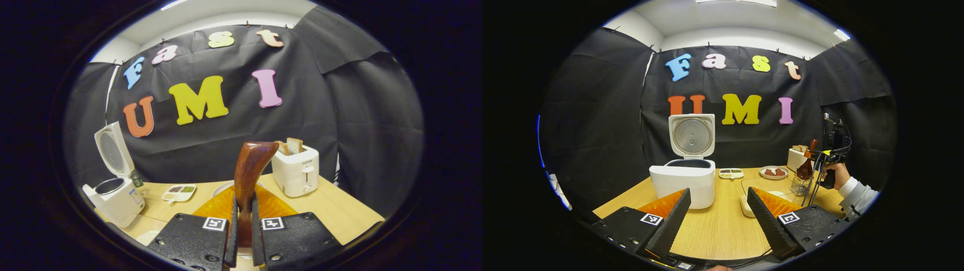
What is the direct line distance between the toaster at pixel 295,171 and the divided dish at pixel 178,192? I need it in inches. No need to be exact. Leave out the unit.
20
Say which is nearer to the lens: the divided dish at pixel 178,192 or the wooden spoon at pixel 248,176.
wooden spoon
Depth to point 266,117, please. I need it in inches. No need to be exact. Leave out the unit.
29
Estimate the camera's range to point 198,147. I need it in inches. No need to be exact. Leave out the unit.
29
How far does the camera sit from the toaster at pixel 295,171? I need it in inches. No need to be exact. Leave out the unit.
12
